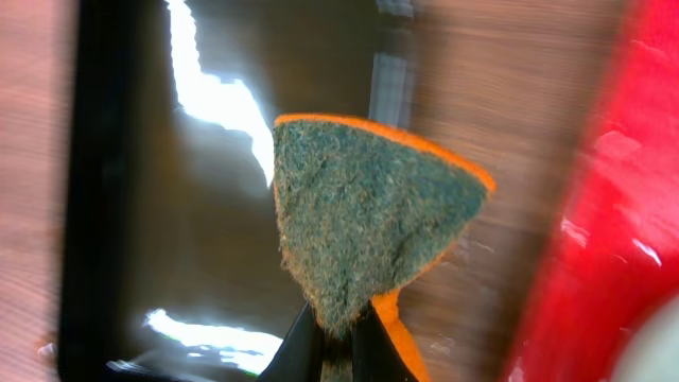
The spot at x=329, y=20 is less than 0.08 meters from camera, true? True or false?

False.

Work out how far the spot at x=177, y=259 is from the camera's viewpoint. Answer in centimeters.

Approx. 22.2 centimeters.

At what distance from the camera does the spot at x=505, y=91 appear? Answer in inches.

Approx. 7.7 inches.

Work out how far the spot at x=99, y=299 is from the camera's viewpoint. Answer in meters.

Approx. 0.225 meters.

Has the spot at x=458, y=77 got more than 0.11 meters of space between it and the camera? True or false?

True.

